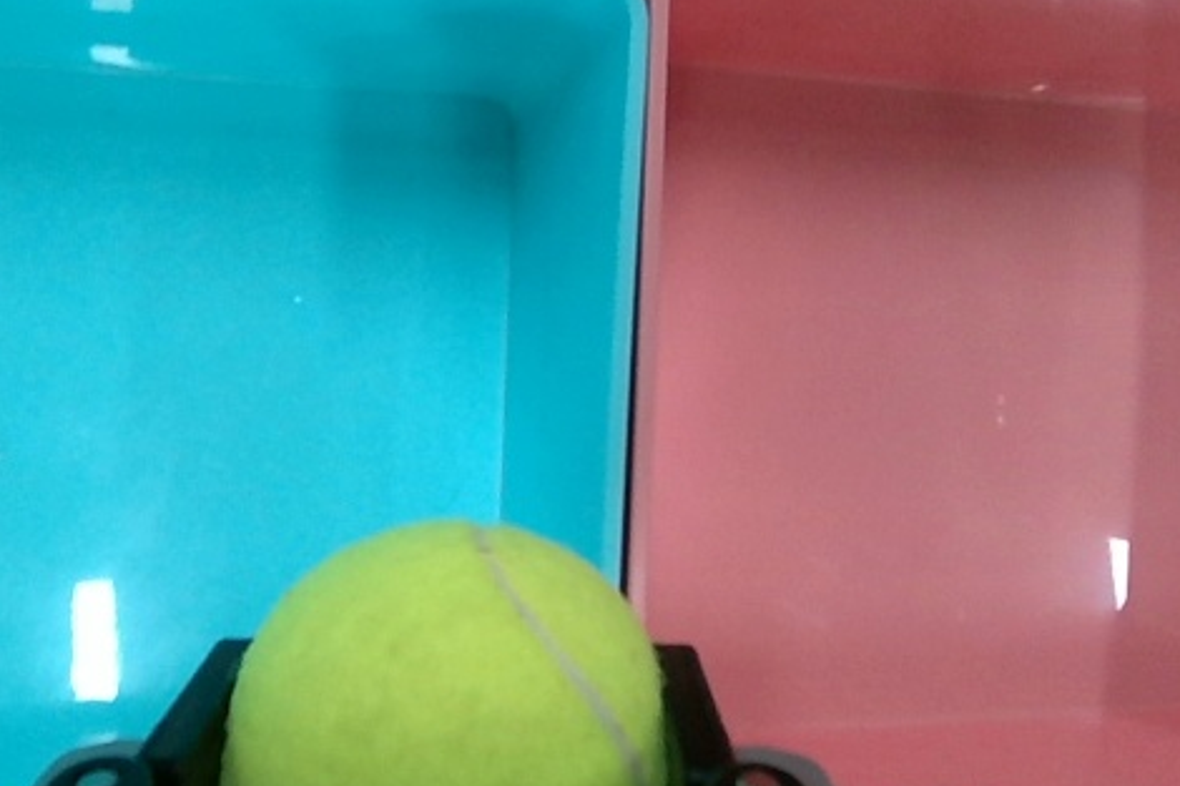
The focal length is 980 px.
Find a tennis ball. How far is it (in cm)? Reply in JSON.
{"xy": [445, 757], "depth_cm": 11.8}
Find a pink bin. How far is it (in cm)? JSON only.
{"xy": [980, 463], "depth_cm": 34.0}
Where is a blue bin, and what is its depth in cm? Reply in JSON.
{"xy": [177, 249], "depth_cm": 29.2}
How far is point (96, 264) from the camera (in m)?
0.288
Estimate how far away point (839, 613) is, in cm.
33.1
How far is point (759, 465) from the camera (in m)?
0.325
